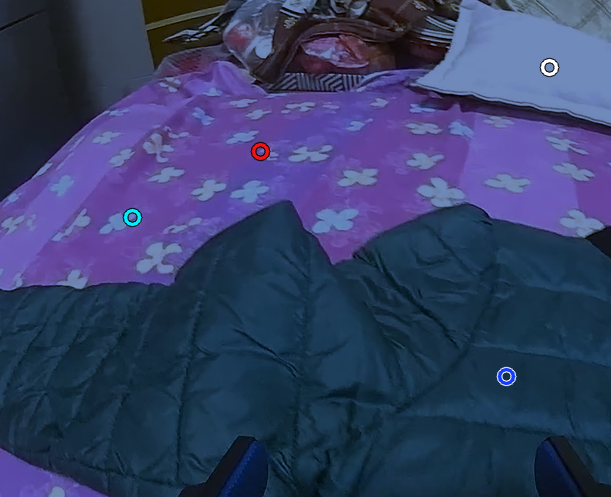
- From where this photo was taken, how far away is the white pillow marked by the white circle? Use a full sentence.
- Along the camera's viewing axis, the white pillow marked by the white circle is 20 in out.
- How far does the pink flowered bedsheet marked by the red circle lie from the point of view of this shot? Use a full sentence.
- Relative to the camera, the pink flowered bedsheet marked by the red circle sits at a depth of 20 in.
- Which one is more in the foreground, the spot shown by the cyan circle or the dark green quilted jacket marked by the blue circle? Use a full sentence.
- Between the spot shown by the cyan circle and the dark green quilted jacket marked by the blue circle, the lens is nearest to the dark green quilted jacket marked by the blue circle.
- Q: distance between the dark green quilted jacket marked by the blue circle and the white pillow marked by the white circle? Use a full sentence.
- The actual distance between the dark green quilted jacket marked by the blue circle and the white pillow marked by the white circle is close to 20 in.
